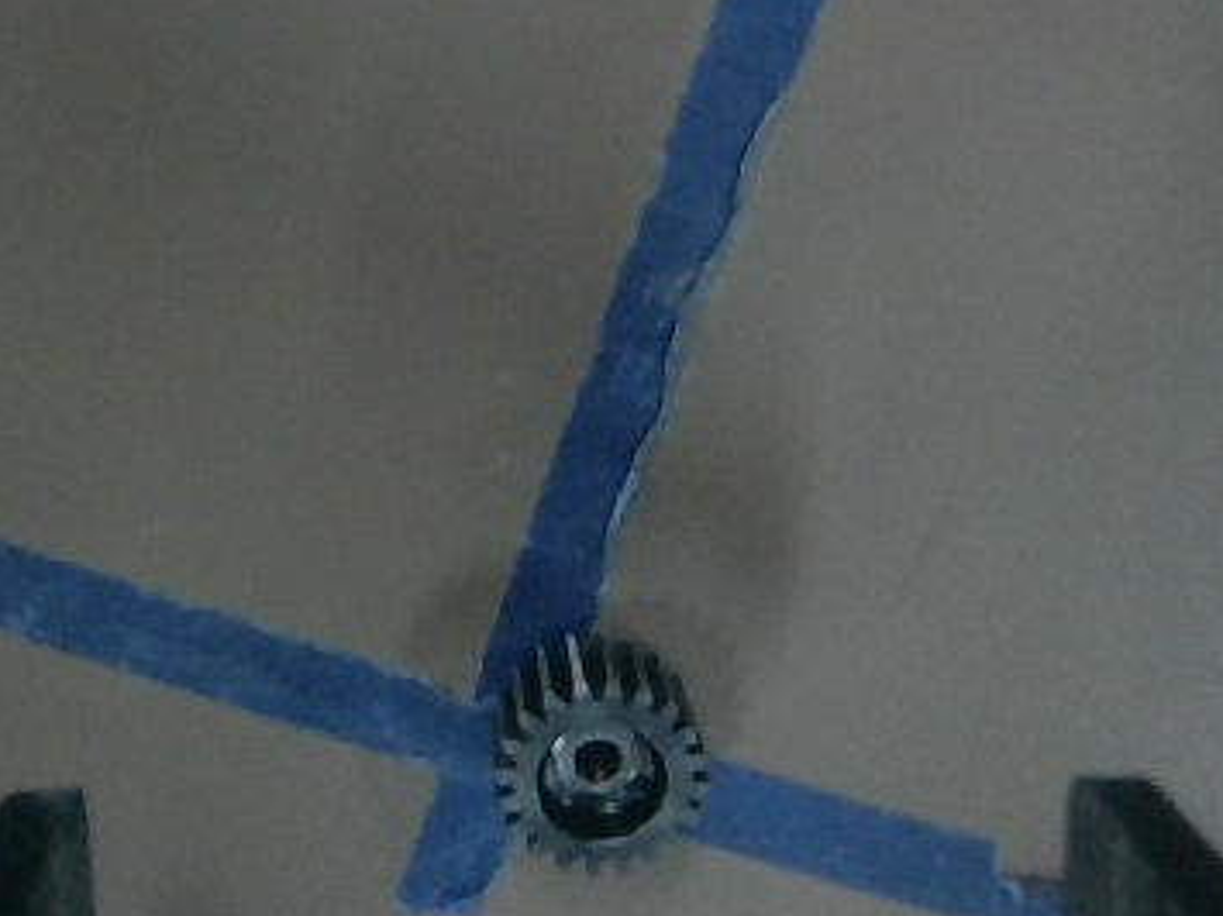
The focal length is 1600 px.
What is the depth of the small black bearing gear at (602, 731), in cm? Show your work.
Physical span ≈ 2.3 cm
Opposite edges: (602, 638), (602, 866)
Apparent span = 866 - 638 = 228 px
Distance = focal length · physical span / apparent span = 1600 · 2.3 / 228 = 16.1 cm
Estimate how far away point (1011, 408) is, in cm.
16.3
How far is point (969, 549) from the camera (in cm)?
16.6
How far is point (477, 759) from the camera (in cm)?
17.2
